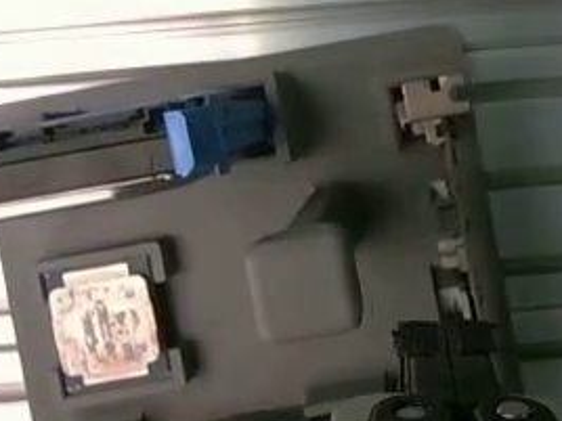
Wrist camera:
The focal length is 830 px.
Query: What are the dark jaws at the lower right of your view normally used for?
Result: They are normally used for grasping and holding objects.
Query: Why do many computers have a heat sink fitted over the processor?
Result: A heat sink draws heat away from the processor so that it doesn't overheat.
Query: I'm trying to tell which is farther from the camera, point [374, 384] or the tray @ [288, 283]. Answer in a sentence.
Result: Point [374, 384] is further.
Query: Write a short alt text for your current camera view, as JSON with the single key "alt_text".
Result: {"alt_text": "A grey fixture holding small parts, including a blue piece and a shiny square one, with dark gripper tips at the lower right."}
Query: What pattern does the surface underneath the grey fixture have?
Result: It has long parallel grooves running across it.
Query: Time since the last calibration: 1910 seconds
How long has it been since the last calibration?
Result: It has been 1910 seconds since the last calibration.
